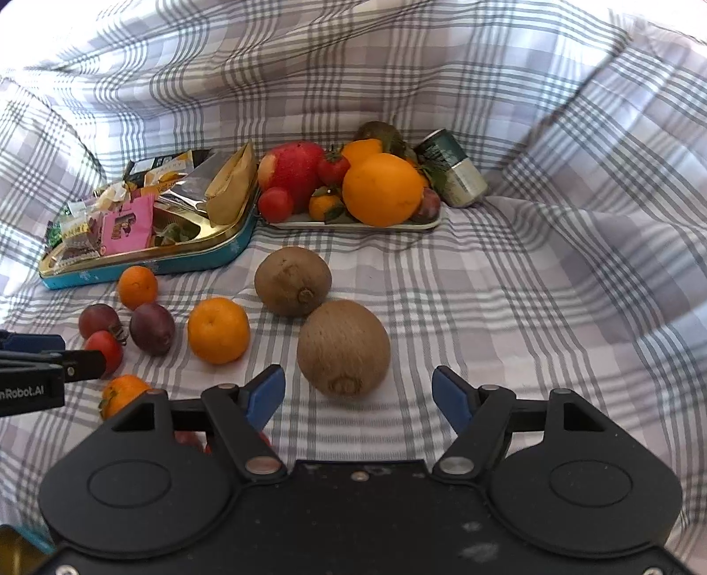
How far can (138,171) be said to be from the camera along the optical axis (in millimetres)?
368

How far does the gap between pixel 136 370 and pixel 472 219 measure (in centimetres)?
34.3

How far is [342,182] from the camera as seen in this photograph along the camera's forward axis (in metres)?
0.29

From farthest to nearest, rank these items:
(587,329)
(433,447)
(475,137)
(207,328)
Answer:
(475,137), (587,329), (207,328), (433,447)

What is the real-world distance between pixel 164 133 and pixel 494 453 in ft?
1.68

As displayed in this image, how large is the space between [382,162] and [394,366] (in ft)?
0.56

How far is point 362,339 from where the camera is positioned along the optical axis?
6.77 inches

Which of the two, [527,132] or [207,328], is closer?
[207,328]

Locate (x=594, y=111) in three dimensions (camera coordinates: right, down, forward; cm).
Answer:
(22.9, -17.9, 22.9)

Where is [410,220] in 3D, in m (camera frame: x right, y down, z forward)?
(0.046, -0.070, 0.311)

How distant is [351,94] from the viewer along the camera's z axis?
0.35m

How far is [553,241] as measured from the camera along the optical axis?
0.26 m

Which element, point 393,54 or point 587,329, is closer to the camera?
point 587,329

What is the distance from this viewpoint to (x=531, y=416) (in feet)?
0.26

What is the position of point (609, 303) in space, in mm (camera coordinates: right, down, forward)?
(203, 9, 216)

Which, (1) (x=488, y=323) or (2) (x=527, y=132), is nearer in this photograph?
(1) (x=488, y=323)

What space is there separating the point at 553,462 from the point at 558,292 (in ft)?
0.79

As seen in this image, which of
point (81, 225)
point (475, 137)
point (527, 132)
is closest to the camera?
point (81, 225)

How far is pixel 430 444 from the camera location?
0.545 ft

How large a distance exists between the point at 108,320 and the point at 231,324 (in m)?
0.12

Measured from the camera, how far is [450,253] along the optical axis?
29.1cm

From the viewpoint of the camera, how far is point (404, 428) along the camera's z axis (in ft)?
0.58

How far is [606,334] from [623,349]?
2.0 centimetres
